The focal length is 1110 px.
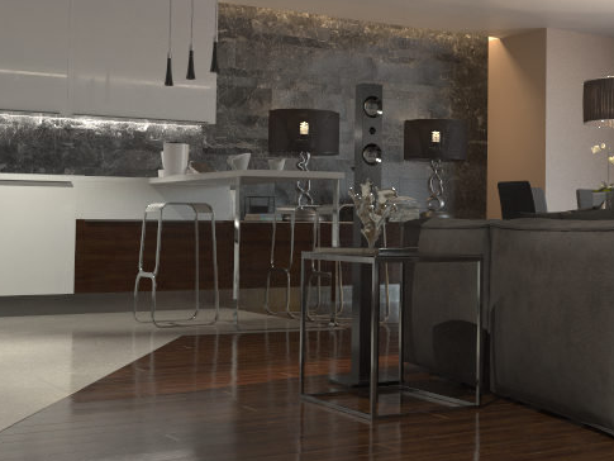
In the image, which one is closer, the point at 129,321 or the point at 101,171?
the point at 129,321

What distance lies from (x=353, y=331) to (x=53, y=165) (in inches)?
195

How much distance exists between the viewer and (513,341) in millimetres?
4014

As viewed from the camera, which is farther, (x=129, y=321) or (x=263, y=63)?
(x=263, y=63)

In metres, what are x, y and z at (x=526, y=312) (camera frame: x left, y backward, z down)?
(-0.77, -3.91, 0.29)

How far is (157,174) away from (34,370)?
167 inches

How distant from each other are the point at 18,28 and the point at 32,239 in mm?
1585

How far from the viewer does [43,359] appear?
5.87 meters

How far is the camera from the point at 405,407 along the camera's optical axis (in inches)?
164

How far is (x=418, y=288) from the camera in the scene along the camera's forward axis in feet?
16.3

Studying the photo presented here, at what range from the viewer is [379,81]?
10.4 m

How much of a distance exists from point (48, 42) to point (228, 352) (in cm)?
378

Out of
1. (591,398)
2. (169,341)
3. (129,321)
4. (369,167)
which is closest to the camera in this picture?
(591,398)

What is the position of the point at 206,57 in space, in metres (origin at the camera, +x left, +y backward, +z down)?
(0.79, -9.34, -1.40)

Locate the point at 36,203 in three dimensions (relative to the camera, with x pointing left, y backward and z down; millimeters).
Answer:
(1865, -8475, -205)

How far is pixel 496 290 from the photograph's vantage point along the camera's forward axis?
4200 millimetres

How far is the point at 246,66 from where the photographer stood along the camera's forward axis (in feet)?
32.3

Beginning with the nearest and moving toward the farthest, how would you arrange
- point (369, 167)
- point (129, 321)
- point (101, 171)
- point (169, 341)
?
point (369, 167)
point (169, 341)
point (129, 321)
point (101, 171)

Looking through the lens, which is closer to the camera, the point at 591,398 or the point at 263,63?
the point at 591,398

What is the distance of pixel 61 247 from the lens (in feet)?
28.0

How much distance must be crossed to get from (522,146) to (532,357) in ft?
22.0

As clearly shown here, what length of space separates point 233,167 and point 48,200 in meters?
1.63

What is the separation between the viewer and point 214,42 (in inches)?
297
